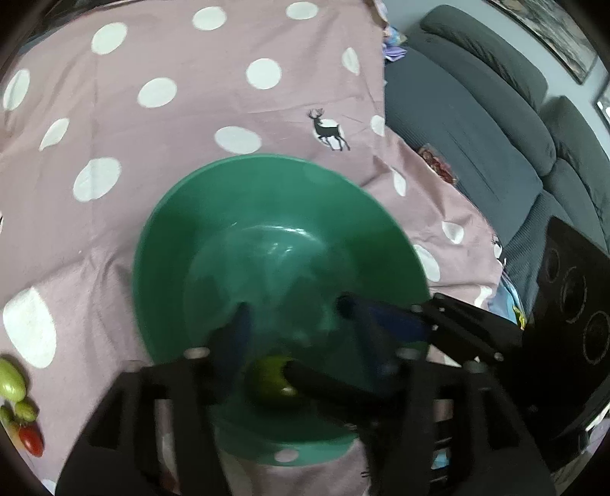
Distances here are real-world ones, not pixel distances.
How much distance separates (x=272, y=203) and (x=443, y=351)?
7.22 inches

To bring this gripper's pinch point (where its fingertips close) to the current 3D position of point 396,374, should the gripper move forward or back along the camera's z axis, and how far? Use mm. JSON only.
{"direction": "back", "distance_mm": 62}

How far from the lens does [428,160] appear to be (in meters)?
0.473

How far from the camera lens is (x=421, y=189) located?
0.502 m

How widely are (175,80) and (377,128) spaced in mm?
451

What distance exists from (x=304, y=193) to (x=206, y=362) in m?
0.173

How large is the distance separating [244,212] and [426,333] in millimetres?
173

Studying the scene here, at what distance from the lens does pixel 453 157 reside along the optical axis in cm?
48.2

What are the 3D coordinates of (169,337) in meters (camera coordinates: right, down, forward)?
(-0.080, 0.052, 0.114)

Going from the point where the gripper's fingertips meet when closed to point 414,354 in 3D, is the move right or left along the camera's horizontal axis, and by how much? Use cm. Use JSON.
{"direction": "right", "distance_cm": 4.1}

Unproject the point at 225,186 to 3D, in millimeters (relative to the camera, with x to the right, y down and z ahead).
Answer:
(-63, -49, 171)

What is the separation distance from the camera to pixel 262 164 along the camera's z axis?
18.0 cm

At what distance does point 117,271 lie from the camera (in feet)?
0.420

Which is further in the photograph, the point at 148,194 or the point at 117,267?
the point at 148,194

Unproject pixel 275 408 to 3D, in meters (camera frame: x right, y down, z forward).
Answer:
(-0.020, 0.106, 0.128)

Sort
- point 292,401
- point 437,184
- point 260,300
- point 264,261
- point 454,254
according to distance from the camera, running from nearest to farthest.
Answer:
point 292,401 < point 260,300 < point 264,261 < point 454,254 < point 437,184

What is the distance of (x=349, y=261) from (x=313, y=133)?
0.936 ft

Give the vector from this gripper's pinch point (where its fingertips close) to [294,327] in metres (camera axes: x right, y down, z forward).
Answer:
(-0.009, 0.032, 0.061)

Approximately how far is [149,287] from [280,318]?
11.3 centimetres

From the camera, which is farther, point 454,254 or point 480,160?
point 480,160

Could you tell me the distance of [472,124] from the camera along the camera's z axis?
1.565ft

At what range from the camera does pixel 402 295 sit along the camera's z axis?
19.0 centimetres

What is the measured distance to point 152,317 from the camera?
3.90 inches

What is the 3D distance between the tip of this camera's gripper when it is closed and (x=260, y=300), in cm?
7.4

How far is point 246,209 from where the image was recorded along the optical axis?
202 millimetres

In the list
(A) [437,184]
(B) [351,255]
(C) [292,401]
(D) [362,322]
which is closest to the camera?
(D) [362,322]

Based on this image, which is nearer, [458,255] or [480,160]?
[458,255]
